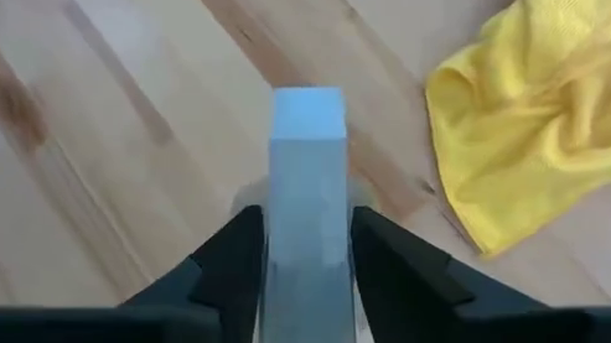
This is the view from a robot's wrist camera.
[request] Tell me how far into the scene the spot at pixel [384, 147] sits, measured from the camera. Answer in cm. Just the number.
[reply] 32
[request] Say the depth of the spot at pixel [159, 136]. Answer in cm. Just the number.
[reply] 35
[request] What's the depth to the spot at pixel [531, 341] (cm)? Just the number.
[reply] 5
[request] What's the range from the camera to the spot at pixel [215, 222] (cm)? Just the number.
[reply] 34
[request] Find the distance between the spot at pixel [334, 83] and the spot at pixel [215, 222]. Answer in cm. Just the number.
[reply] 15
